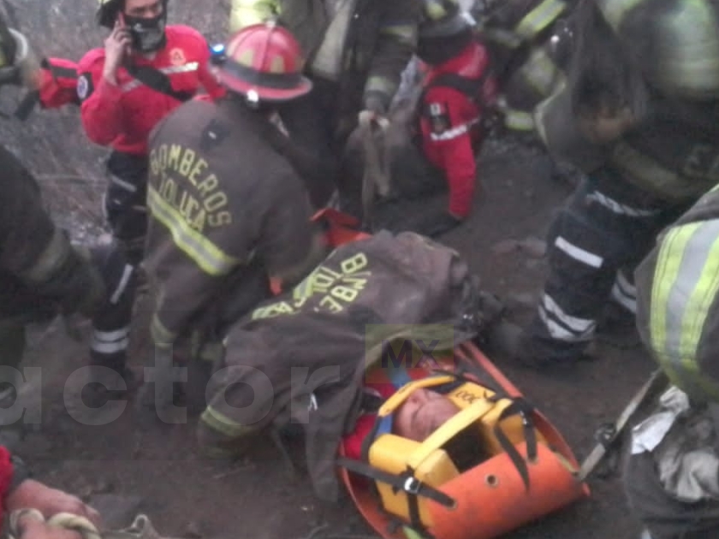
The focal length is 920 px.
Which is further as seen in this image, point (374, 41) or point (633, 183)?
point (374, 41)

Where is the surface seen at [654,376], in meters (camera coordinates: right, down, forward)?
(0.82, 0.30, 2.64)

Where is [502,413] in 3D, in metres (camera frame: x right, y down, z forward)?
(0.46, 0.47, 3.03)

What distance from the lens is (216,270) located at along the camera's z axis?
3.53 m

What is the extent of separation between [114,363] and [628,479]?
266 centimetres

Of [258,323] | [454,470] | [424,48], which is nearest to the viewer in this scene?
[454,470]

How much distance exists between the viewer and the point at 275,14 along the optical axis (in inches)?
179

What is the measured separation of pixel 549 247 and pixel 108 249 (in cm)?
190

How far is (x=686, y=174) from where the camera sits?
10.9 feet

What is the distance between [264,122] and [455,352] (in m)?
1.17

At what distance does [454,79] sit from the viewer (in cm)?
509

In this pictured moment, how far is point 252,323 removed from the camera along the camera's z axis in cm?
351

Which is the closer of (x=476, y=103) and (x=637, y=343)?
(x=637, y=343)

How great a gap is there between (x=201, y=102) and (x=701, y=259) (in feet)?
8.00

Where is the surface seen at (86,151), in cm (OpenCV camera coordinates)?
(-180, -78, 593)

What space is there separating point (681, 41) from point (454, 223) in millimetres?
2631

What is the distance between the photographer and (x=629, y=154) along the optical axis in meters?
3.35

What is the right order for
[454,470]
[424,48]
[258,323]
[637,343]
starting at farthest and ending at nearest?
[424,48] > [637,343] > [258,323] > [454,470]

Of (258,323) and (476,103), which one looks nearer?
(258,323)

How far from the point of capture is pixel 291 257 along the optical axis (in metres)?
3.61

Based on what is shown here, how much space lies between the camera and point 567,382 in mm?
4019

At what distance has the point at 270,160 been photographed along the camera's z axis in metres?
3.46

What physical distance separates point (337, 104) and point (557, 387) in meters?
1.87
